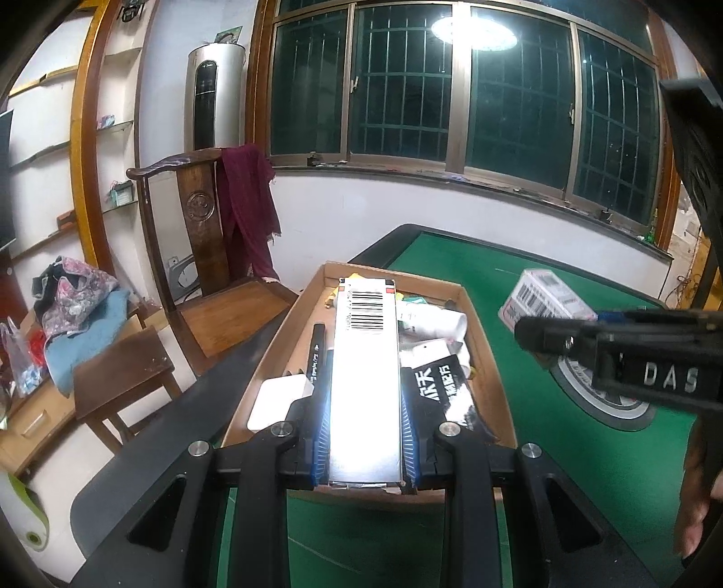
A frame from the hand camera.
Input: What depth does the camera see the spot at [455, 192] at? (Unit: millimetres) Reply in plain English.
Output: Approximately 1208 millimetres.
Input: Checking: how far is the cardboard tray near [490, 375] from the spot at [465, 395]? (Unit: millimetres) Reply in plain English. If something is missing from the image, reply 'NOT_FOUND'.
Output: They're about 69 millimetres apart.
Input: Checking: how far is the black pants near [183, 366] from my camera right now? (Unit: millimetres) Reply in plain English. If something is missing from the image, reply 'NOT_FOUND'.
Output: NOT_FOUND
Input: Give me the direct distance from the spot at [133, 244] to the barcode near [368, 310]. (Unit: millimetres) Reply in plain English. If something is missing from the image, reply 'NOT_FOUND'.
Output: 1814 millimetres
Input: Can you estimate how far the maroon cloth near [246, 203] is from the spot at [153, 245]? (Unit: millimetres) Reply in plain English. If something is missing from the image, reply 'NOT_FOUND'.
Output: 342 millimetres or so.
